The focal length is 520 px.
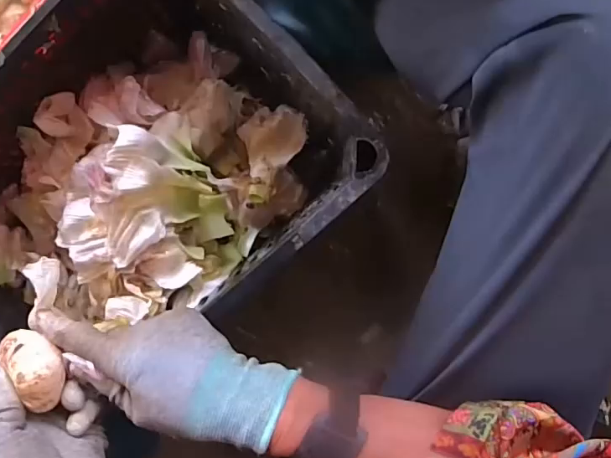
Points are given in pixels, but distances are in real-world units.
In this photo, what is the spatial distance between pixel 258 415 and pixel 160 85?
0.366 meters

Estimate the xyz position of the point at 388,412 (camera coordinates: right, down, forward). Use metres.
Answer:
(0.059, 0.117, 0.319)

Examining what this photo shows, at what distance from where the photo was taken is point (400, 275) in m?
0.636

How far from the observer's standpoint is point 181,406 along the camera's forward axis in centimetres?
29.3

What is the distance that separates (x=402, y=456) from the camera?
299 mm

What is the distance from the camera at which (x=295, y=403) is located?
310mm

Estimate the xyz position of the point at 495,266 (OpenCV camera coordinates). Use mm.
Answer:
(119, 23, 305)

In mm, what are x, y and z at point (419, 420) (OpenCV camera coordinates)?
(80, 122, 318)

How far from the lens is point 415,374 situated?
14.01 inches

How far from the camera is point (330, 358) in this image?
636 mm

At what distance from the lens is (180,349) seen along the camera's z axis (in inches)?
11.98

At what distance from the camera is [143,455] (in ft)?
1.799

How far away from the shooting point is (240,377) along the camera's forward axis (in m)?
0.316
